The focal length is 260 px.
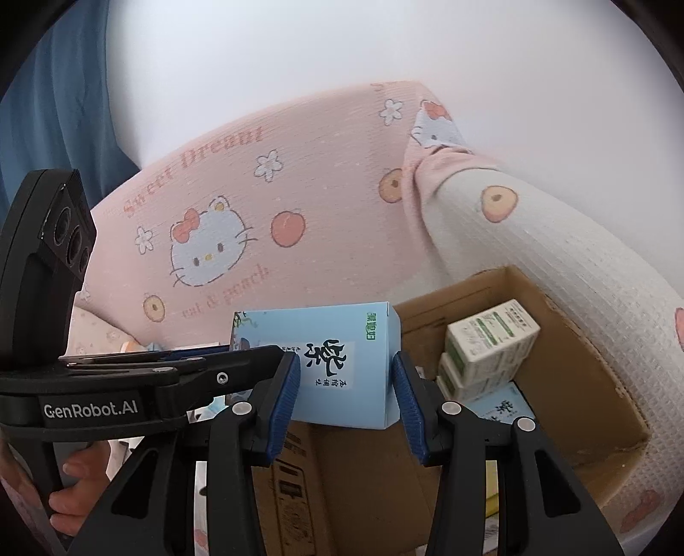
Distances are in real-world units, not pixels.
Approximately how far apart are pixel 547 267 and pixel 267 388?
0.934ft

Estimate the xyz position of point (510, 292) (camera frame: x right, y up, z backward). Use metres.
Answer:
(0.185, -0.006, -0.246)

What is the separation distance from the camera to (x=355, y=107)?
0.36 m

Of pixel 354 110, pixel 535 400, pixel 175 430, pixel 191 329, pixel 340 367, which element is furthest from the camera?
pixel 191 329

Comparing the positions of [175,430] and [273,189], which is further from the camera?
[273,189]

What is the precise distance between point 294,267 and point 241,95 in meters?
0.38

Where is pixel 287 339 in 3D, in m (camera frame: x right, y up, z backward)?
(-0.029, -0.028, -0.138)

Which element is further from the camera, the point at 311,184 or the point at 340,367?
the point at 311,184

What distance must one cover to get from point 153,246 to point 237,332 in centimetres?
45.8

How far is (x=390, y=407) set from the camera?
115 millimetres

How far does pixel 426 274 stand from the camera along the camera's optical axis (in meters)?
0.44

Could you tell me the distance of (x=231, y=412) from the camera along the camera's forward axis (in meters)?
0.08

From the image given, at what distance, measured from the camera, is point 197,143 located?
1.293ft

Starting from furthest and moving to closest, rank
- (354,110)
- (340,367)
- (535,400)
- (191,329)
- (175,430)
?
(191,329)
(354,110)
(535,400)
(340,367)
(175,430)

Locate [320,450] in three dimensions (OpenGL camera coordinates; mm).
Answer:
(-27, -212, -294)

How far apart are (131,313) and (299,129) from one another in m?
0.56

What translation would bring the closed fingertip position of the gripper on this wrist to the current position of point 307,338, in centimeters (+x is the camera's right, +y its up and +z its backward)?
(-1.9, 1.0, -0.4)

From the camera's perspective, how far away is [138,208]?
418 mm

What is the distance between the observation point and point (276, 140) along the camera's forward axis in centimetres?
39.6

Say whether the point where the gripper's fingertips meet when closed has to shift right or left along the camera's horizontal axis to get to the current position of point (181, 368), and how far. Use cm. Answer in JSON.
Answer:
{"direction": "left", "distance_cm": 6.5}

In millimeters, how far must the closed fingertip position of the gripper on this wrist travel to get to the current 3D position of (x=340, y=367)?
7

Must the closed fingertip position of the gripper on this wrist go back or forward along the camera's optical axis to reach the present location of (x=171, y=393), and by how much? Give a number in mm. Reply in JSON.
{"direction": "back", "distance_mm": 55}

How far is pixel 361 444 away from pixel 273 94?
2.014 ft

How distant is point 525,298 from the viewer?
225 mm

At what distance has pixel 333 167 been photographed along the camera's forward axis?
404 mm

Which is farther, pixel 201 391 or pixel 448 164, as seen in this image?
pixel 448 164

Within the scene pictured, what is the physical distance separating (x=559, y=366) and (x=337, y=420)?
0.740 ft
